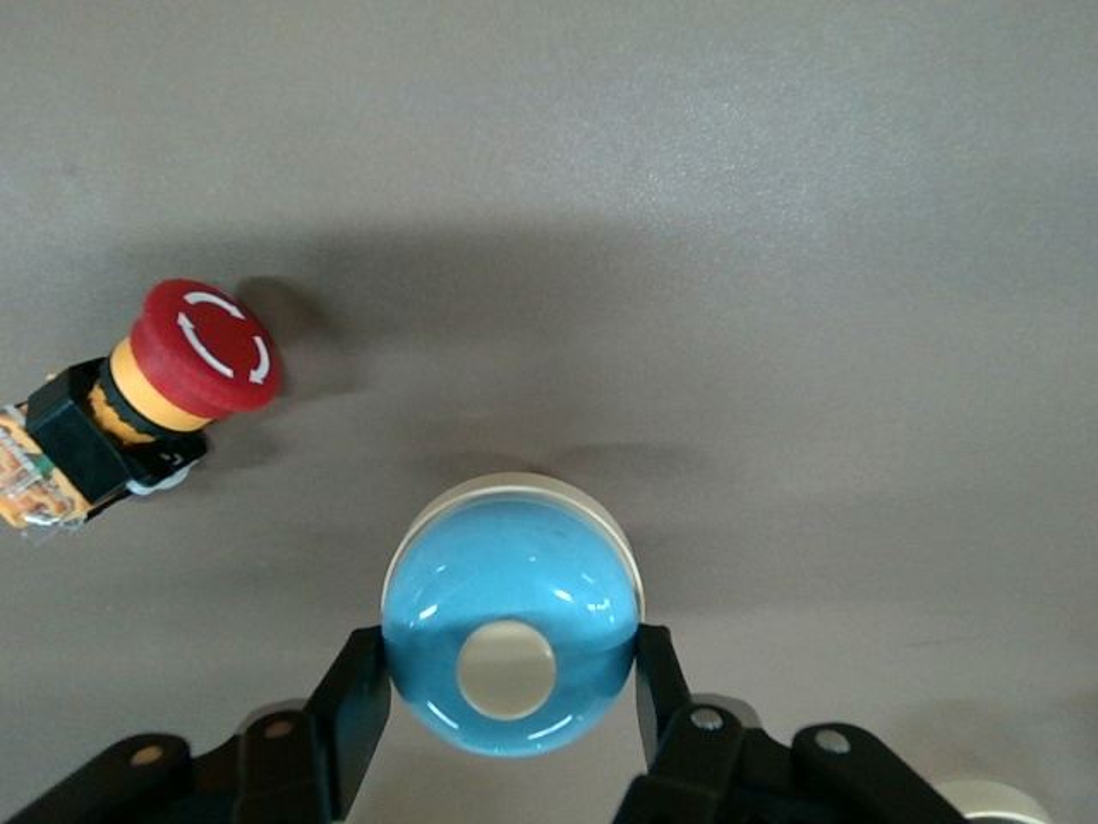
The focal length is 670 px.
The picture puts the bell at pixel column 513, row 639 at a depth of 13.3cm.
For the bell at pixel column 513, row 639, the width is 5.7cm.
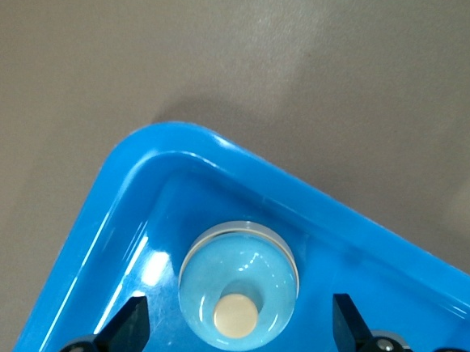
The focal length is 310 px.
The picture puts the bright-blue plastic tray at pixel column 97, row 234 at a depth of 13.7cm.
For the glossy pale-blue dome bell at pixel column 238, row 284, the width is 5.8cm.
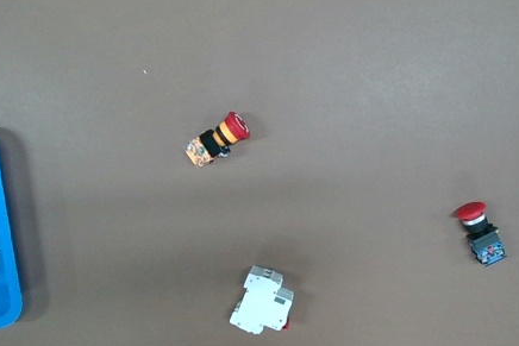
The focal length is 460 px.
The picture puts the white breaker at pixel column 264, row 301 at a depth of 59.1cm.
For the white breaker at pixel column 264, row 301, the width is 6.3cm.
